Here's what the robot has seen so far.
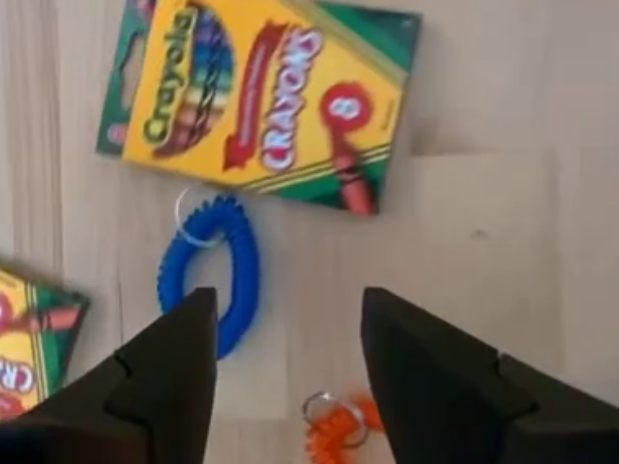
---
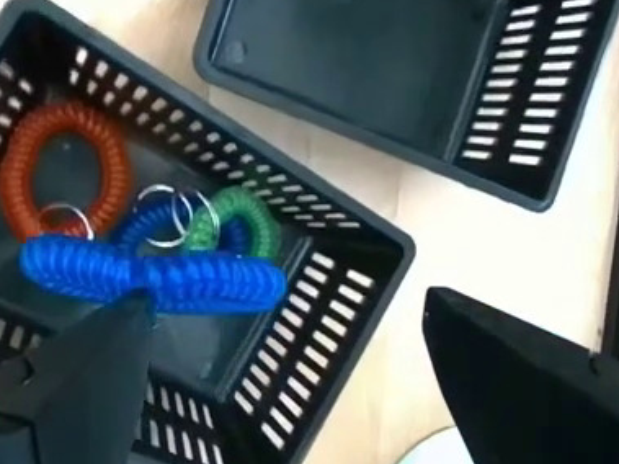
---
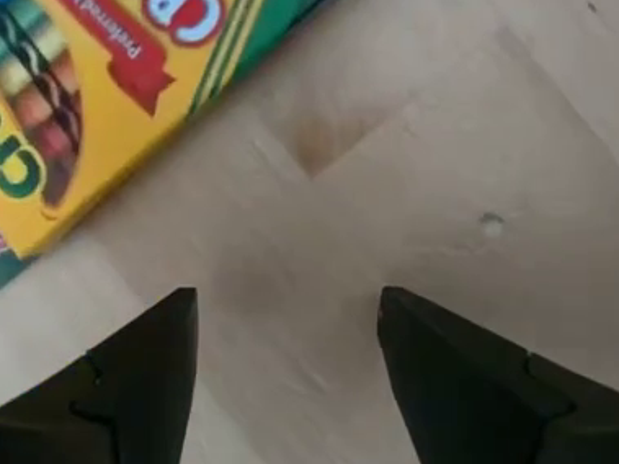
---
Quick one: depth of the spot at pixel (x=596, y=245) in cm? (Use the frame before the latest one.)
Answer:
32
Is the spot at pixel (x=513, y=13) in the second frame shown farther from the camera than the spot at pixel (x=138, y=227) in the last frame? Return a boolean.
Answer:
true
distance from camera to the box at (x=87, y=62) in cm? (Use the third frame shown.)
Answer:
10
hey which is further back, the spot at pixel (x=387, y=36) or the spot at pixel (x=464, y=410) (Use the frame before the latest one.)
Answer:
spot at pixel (x=387, y=36)
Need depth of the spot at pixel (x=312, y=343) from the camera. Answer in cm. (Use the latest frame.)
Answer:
11
